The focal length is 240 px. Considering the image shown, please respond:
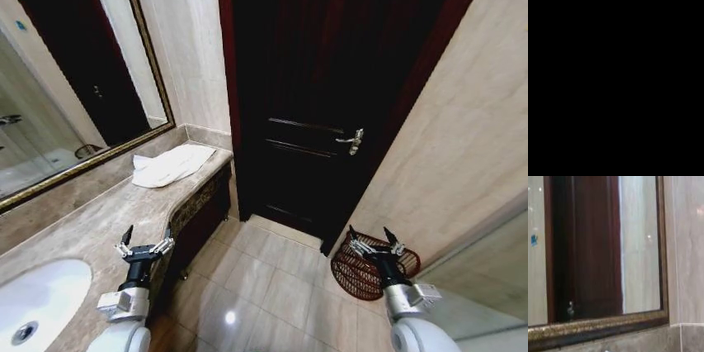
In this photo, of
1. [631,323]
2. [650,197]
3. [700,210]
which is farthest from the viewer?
[650,197]

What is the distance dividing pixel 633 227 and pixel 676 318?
44.4cm

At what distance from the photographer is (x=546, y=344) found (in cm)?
64.5

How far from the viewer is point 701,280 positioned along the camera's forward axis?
0.958 m

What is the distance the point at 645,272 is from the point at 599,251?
47.4cm

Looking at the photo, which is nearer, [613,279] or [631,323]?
[631,323]

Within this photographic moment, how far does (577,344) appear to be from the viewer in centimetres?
70.3

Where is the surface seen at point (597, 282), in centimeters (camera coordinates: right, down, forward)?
(-11.1, 9.2, 160.2)

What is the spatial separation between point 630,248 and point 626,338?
1.735ft

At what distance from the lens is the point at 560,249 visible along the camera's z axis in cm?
187.1

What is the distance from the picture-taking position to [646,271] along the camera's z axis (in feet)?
3.915

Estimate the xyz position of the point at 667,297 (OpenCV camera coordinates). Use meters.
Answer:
(0.209, 0.103, 0.967)

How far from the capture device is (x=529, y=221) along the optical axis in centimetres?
209.6

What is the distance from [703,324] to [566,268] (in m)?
1.172

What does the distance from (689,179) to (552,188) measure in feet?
3.770

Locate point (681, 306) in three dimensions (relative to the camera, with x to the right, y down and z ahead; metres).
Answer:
(0.285, 0.140, 1.024)

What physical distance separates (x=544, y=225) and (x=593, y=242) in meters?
0.462

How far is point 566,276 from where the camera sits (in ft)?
6.097

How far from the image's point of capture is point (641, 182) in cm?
125.8

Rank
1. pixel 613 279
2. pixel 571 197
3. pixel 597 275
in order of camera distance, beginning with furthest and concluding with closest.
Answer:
pixel 571 197 → pixel 597 275 → pixel 613 279

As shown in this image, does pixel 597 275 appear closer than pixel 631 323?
No

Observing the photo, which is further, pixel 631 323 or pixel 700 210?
pixel 700 210

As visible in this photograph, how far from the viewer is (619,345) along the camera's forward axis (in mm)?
791
